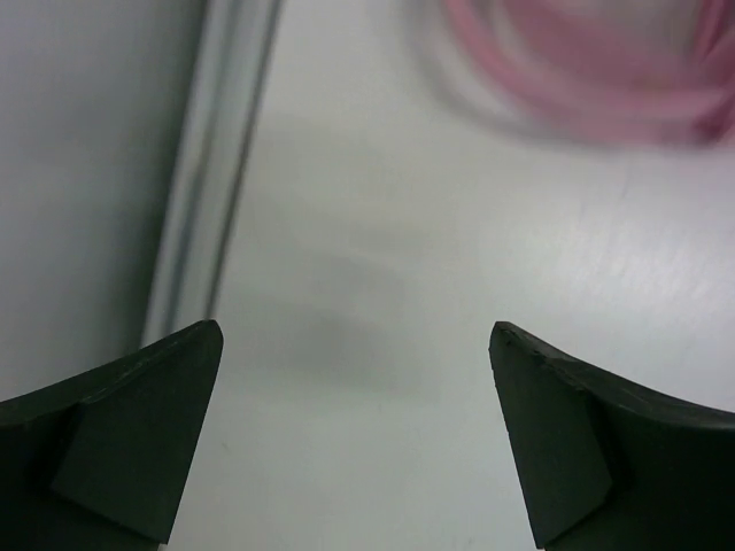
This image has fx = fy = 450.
Operator: What is the Euclidean distance between the point at [117, 193] and the point at [507, 99]? Measure in centimetres.
Robot: 21.0 cm.
Operator: What is the Euclidean distance between the point at [196, 518] and the point at [639, 379]? Measure in centimetres.
Robot: 25.5 cm.
Operator: What is the Euclidean distance between the point at [140, 378] and the point at [194, 191]? Measure in centimetres.
Robot: 16.0 cm.
Operator: Along the optical axis, what's the offset from the point at [507, 99] to the point at [196, 518]? Measure in centimetres.
Robot: 4.3 cm.
Operator: How far off is the point at [194, 191] from whoever took this picture? Measure in centimetres.
Robot: 23.7 cm.
Operator: So which is further, the point at [140, 378] or the point at [639, 379]?
Robot: The point at [639, 379].
Operator: please estimate depth for the point at [388, 226]
Measure in centimetres.
Robot: 22.9 cm.
Operator: Can you tell how far the point at [117, 193] is from the camera? Measure in centimetres.
Robot: 24.3 cm.
